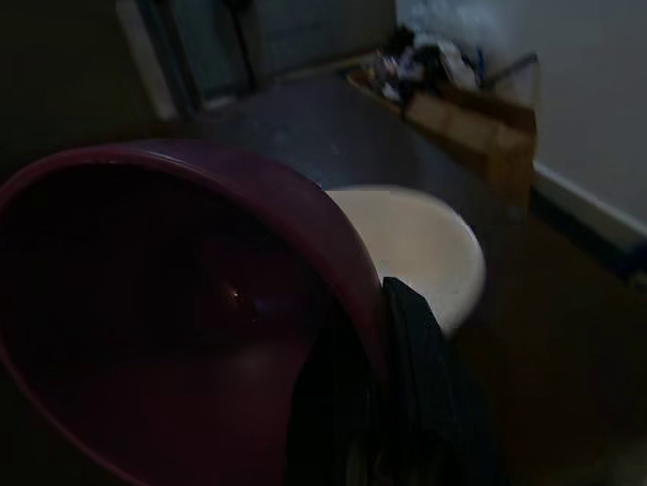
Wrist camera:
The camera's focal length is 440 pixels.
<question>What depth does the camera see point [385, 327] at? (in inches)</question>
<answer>3.1 inches.</answer>
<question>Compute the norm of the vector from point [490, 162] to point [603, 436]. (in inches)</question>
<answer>41.8 inches.</answer>
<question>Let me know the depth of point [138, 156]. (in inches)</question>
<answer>2.6 inches.</answer>
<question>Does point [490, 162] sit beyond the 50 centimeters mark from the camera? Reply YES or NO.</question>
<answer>YES.</answer>
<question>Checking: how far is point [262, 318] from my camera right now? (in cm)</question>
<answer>14.8 centimeters.</answer>
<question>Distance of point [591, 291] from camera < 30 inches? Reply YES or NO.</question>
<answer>YES.</answer>
